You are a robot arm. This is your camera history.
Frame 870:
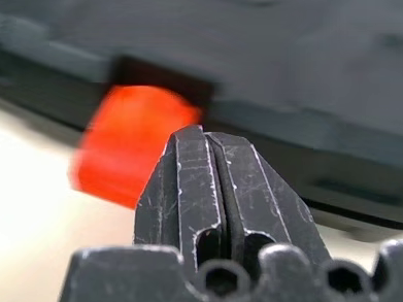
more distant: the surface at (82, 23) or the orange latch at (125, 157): The surface at (82, 23).
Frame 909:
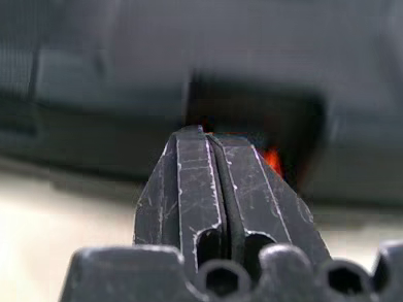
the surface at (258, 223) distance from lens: 0.064 m.
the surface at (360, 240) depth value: 0.160 m.
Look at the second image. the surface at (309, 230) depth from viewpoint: 0.066 m.
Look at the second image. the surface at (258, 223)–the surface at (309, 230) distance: 0.009 m.
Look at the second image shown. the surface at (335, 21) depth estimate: 0.134 m.
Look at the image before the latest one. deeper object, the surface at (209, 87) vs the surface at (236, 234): The surface at (209, 87).
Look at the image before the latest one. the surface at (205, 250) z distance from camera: 0.065 m.
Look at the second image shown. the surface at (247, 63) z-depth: 0.117 m.
